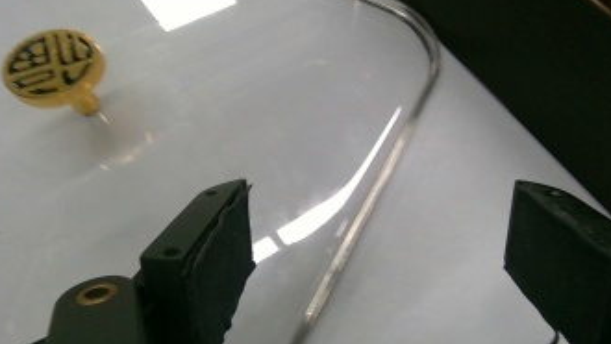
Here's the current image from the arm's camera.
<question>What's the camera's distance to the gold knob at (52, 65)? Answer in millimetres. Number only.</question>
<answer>142</answer>
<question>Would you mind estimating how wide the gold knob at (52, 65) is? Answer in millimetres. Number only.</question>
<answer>34</answer>
